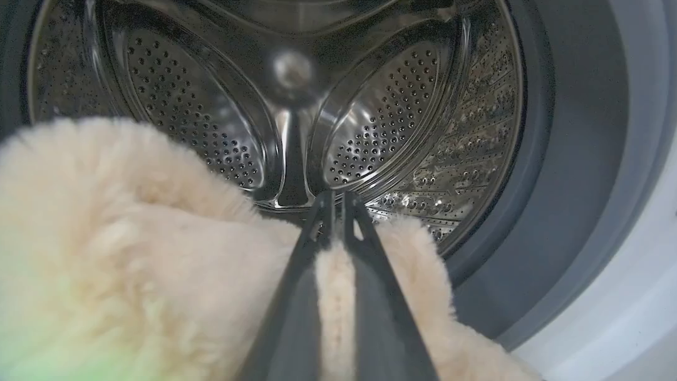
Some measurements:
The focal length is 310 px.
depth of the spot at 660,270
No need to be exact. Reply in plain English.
7 in from the camera.

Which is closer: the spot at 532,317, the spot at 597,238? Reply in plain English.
The spot at 597,238 is closer.

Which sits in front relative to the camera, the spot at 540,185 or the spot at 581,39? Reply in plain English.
The spot at 581,39.

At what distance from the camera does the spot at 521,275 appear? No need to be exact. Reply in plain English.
Close to 8 in.

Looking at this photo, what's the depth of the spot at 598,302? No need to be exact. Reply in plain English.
Estimated at 7 in.

